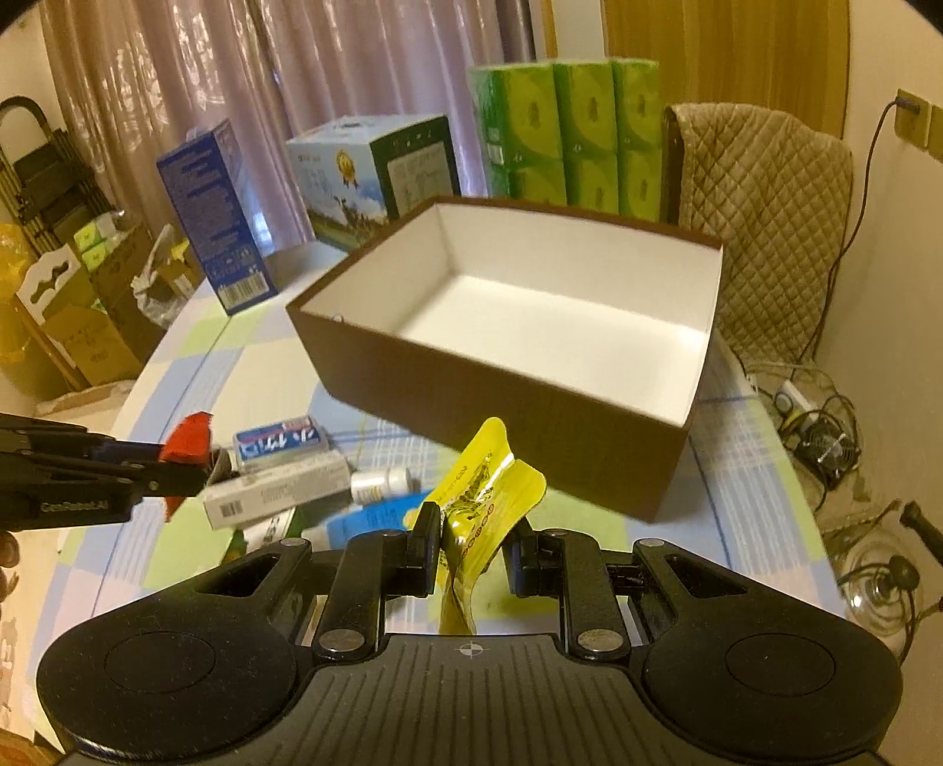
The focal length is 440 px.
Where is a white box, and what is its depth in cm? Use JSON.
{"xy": [263, 493], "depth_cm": 31.6}
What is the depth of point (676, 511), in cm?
30.9
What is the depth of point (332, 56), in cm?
104.6
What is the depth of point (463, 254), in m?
0.54
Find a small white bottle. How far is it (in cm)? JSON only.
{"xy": [388, 482], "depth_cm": 34.3}
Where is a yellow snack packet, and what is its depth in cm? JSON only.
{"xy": [489, 490], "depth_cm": 11.8}
